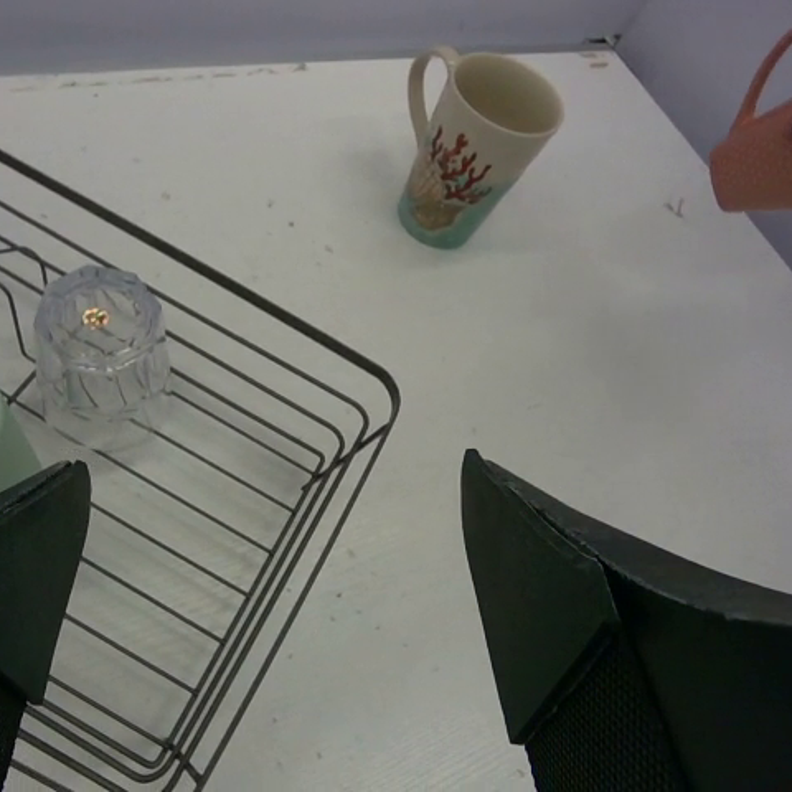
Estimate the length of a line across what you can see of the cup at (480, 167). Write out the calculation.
Physical size ≈ 13.7 cm
Edges: (476, 230), (488, 53)
Apparent size = √((488 - 476)² + (230 - 53)²) = 177 px
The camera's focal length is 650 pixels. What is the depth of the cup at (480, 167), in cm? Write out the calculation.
Depth = focal length · physical size / apparent size = 650 · 13.7 / 177 = 50.3 cm
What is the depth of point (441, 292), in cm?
55.3
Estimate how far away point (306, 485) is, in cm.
43.9
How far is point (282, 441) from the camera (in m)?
0.453
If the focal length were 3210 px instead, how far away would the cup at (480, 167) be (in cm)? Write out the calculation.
Depth = focal length · physical size / apparent size = 3210 · 13.7 / 177 = 248.5 cm
